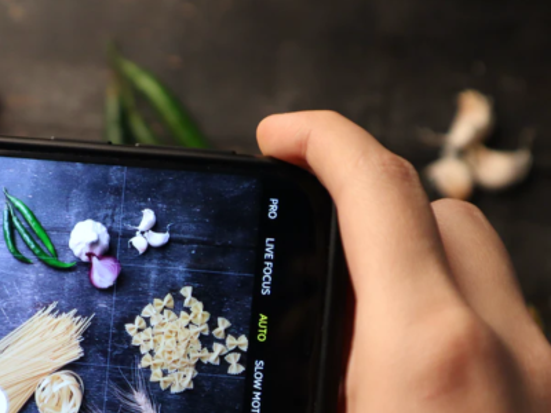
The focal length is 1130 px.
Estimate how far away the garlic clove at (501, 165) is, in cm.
35.4
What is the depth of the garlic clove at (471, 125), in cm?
35.3
